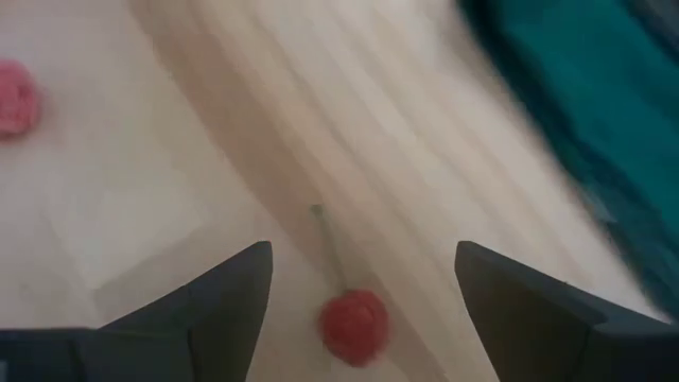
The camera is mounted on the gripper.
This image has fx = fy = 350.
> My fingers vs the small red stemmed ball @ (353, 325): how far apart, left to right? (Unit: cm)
I'd say 0.4 centimeters to the left.
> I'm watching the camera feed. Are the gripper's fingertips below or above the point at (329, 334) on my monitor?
In the image, the gripper's fingertips are above the point at (329, 334).
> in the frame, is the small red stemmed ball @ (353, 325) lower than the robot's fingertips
Yes.
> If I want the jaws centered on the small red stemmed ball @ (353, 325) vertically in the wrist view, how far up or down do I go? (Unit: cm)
About 3.7 centimeters down.
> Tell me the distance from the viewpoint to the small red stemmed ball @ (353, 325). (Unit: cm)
It's about 13.0 centimeters away.
